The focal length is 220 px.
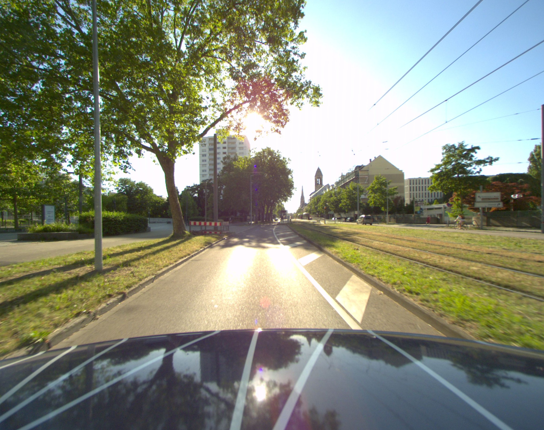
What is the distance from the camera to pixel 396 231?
816 inches

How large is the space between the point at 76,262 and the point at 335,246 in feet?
32.7

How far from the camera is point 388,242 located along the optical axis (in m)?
12.1

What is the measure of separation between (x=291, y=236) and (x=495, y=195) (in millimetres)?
23441

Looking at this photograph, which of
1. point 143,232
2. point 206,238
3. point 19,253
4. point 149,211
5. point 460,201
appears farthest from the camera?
point 149,211

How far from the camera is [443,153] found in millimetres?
29292

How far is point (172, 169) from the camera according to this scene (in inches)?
487

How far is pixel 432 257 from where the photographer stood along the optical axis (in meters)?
7.98

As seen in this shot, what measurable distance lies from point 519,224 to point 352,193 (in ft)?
140

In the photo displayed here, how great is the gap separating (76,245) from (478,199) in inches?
1380

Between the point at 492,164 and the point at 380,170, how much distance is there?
4917 centimetres

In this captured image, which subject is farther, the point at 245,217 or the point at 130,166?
the point at 245,217

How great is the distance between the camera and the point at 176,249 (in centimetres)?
954

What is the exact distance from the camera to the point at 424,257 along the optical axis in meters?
7.81

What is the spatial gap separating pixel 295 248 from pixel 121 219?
13.5m

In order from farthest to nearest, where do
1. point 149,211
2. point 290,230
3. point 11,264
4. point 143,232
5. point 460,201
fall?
1. point 149,211
2. point 460,201
3. point 290,230
4. point 143,232
5. point 11,264

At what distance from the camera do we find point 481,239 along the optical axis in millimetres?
13437

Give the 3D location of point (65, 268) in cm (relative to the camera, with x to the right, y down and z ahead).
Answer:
(-589, 154, 578)

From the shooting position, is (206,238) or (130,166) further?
(206,238)

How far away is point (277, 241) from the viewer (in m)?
14.2

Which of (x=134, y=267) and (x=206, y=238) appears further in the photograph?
(x=206, y=238)

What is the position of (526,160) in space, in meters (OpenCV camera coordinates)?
(78.77, -16.85, 74.57)

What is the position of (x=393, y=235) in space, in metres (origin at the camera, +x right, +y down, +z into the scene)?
(8.57, 1.51, 16.29)
